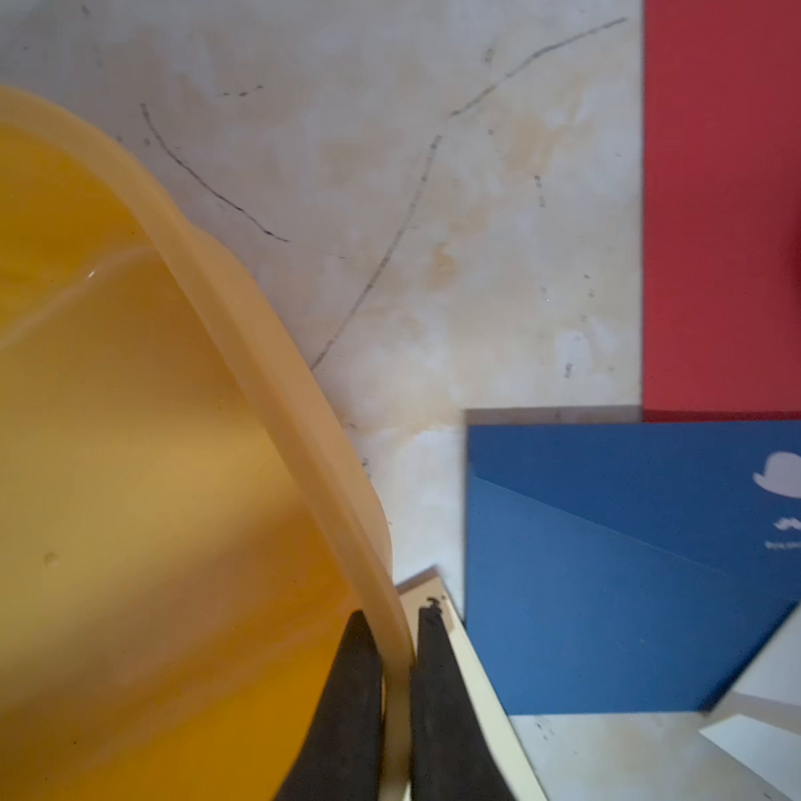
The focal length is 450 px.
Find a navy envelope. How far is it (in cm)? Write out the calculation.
Location: (653, 541)
Endpoints: (743, 422), (747, 662)
Span in the image = √((747 - 743)² + (662 - 422)²) = 240 px
Real span ≈ 8.8 cm
Depth = focal length · real span / span in the image = 450 · 8.8 / 240 = 16.5 cm
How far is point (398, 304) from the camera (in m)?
0.156
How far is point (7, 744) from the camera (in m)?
0.160
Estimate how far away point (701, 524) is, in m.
0.159
